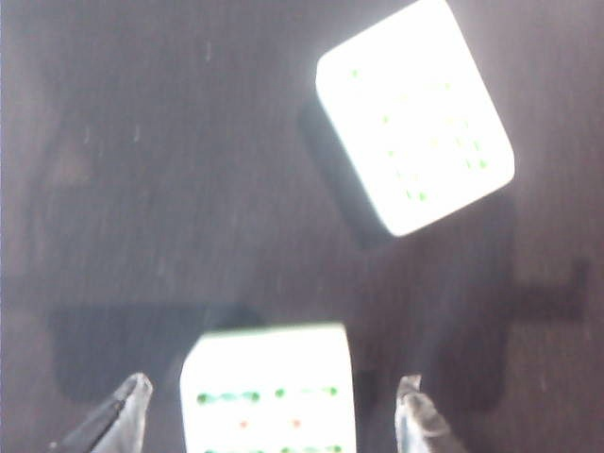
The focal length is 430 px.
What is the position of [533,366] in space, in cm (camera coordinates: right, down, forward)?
(6.8, 4.2, 13.0)

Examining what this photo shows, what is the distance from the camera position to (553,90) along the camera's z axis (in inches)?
4.75

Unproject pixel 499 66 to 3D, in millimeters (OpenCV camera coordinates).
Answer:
(53, -45, 120)

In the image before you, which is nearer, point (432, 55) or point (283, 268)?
point (432, 55)

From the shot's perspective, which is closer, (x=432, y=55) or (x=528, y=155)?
(x=432, y=55)

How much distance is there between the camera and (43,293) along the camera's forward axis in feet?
0.43

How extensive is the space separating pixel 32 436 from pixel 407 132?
148 mm

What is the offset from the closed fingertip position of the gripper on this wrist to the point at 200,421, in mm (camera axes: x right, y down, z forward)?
(-19, 12, 17)

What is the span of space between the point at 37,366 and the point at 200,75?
0.10 metres

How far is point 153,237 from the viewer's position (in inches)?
5.03

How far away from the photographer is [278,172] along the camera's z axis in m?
0.12

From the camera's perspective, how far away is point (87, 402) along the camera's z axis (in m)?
0.14

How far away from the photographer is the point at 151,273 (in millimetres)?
129

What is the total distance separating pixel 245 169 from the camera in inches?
4.91

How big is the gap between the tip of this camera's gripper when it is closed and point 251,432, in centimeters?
2.3

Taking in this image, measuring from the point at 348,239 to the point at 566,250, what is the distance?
63mm

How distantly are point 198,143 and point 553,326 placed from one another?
0.12 m

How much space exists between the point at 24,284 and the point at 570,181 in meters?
0.17

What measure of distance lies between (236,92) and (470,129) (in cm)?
6.4

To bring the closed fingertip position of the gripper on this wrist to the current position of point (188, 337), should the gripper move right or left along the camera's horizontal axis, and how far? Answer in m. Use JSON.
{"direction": "left", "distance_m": 0.028}

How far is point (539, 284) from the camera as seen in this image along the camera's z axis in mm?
127

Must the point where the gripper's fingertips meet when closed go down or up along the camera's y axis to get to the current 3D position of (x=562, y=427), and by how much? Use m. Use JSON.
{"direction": "down", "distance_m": 0.024}

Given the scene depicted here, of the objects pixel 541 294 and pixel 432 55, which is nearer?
pixel 432 55

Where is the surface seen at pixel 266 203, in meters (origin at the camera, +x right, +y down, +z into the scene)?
(-0.013, -0.007, 0.126)

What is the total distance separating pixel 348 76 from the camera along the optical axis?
0.10 m
